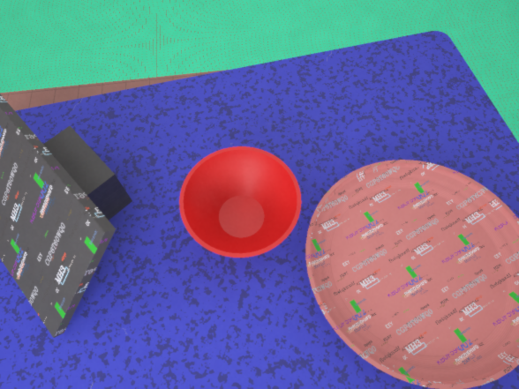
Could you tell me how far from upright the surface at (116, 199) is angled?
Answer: about 0 deg
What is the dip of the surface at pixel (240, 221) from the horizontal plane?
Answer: about 0 deg
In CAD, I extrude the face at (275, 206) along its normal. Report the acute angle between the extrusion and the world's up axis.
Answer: about 52 deg
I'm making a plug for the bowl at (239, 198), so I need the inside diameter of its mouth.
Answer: about 4 inches
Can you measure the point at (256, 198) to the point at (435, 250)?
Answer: about 6 inches
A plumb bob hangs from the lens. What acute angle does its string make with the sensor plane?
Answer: about 65 deg
